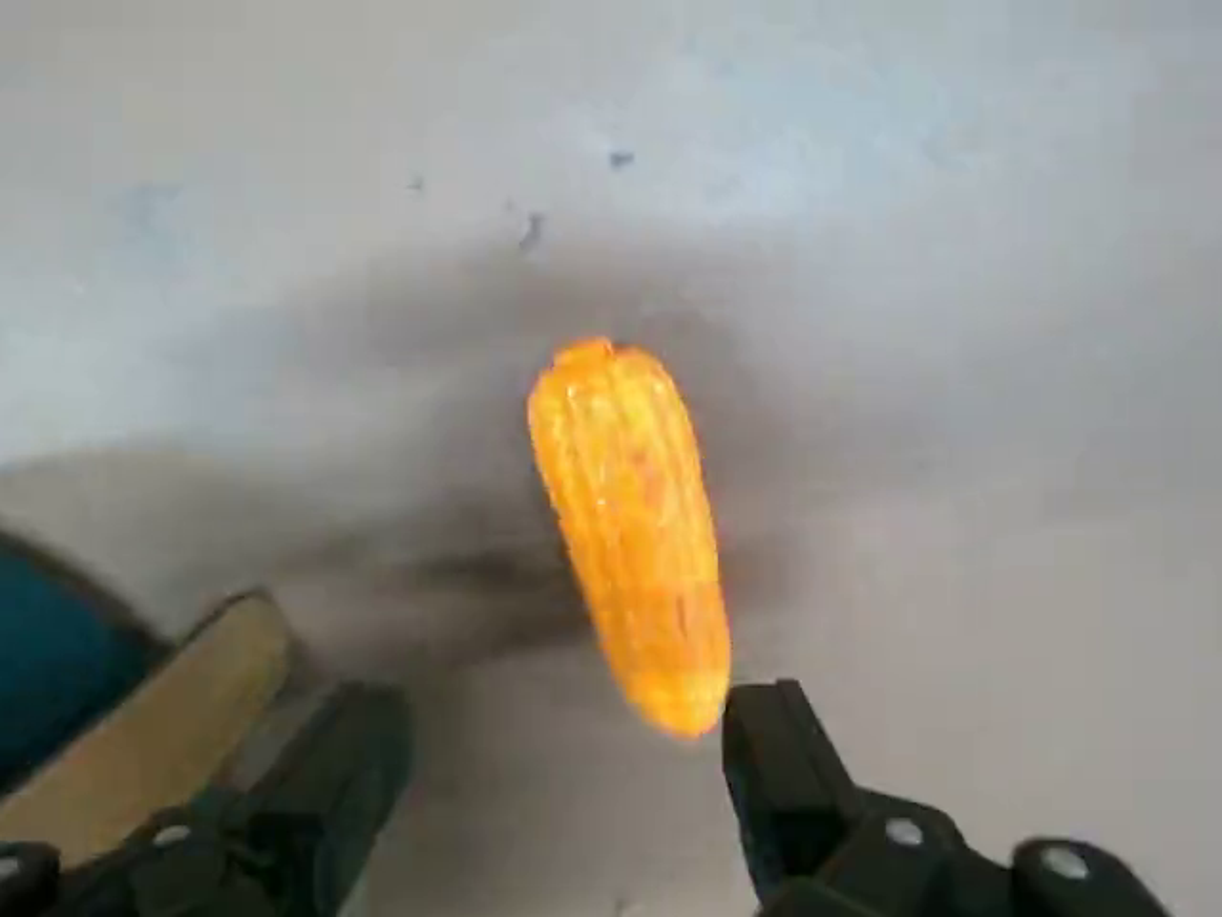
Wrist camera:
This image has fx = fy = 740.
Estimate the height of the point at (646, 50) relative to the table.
Approx. 0.0 cm.
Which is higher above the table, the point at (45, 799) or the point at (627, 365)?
The point at (45, 799).
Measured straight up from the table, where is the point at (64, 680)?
Approx. 3.9 cm.
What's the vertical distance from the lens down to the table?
Approx. 23.8 cm.
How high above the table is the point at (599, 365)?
Approx. 3.7 cm.
